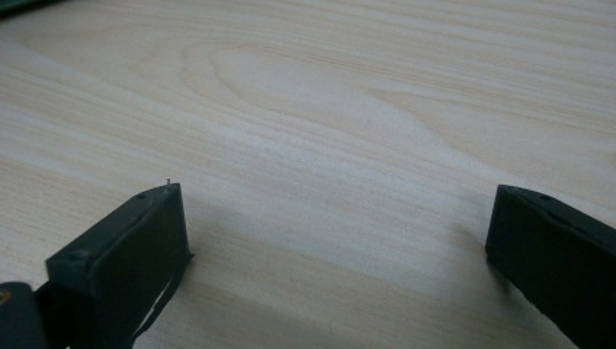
Is the spot at pixel 314,261 more distant from the camera than 20 centimeters?
nope

what is distance between the spot at pixel 86,198 and the spot at pixel 542,272
13.3 centimeters

How far into the scene is the spot at pixel 541,79, counting from the camera?
12.8 centimeters

